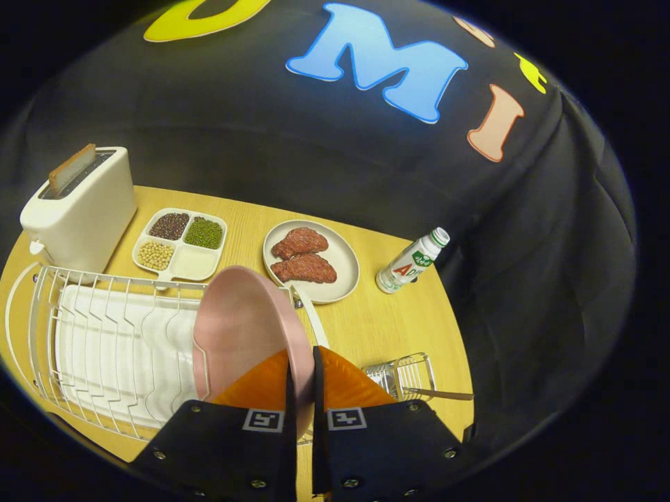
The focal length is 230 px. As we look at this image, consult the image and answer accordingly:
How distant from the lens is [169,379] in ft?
0.621

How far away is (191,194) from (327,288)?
1.320ft

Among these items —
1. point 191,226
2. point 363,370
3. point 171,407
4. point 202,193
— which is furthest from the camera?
point 202,193

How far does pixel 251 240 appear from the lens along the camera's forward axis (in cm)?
43.0

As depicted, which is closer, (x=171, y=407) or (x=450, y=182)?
(x=171, y=407)

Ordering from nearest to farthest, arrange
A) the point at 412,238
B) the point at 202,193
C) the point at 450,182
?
the point at 202,193
the point at 450,182
the point at 412,238

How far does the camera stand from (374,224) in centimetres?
67.2

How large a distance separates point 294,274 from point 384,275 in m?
0.199

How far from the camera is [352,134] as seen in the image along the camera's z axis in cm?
43.7

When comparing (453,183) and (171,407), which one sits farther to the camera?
(453,183)

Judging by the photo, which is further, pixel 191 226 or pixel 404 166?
pixel 404 166

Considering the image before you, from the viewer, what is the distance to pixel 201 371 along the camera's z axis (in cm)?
18.9

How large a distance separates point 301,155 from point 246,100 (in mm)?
189

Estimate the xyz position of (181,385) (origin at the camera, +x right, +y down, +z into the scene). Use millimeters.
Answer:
(-190, 199, 193)

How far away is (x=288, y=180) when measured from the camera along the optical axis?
19.96 inches

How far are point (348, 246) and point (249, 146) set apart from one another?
332 mm

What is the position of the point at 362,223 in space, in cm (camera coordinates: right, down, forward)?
(8.2, -9.2, 66.3)

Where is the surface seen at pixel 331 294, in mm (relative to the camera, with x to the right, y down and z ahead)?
(-5, 91, 412)

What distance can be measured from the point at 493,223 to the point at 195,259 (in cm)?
93.9

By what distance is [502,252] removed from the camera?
679 mm

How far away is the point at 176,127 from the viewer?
0.321 metres

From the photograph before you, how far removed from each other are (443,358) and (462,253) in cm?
55.6

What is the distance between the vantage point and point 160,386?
0.574 feet
